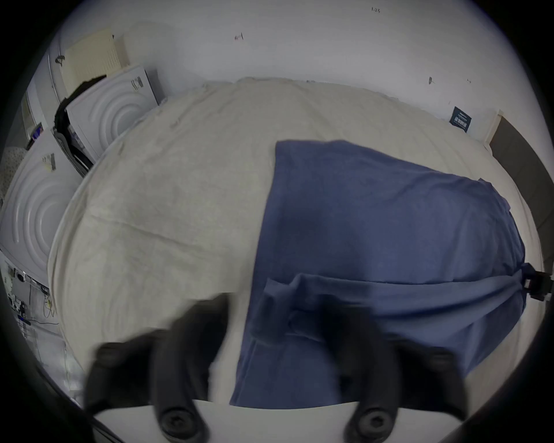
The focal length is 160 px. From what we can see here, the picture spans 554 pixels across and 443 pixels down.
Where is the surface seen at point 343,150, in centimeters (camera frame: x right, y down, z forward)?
(10.3, -11.0, 22.5)

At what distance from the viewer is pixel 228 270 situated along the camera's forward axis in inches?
5.96

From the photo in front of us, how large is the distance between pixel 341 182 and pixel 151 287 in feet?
0.854

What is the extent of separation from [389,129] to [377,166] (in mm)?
186

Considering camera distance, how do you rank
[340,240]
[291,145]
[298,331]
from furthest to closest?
[291,145], [340,240], [298,331]

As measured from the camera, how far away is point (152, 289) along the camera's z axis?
13.9cm

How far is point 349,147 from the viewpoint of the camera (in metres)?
0.230

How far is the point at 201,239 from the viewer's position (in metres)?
0.169

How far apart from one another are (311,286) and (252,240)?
74mm

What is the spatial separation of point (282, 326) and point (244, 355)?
45 millimetres

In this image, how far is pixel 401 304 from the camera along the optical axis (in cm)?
12.2

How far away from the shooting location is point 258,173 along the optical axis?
0.214 m

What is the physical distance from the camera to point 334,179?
196mm

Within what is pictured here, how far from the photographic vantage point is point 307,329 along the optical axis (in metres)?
0.112

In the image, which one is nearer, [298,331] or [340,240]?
[298,331]

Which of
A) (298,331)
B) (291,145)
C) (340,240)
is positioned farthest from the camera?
(291,145)

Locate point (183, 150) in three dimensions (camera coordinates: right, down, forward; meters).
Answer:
(-0.185, -0.141, 0.270)

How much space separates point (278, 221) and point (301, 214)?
0.083ft

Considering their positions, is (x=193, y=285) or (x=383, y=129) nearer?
(x=193, y=285)

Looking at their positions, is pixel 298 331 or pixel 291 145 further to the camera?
pixel 291 145

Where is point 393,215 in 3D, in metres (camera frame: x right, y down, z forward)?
(0.142, -0.008, 0.169)

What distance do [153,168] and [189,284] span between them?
256 mm

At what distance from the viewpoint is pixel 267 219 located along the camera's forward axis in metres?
0.176
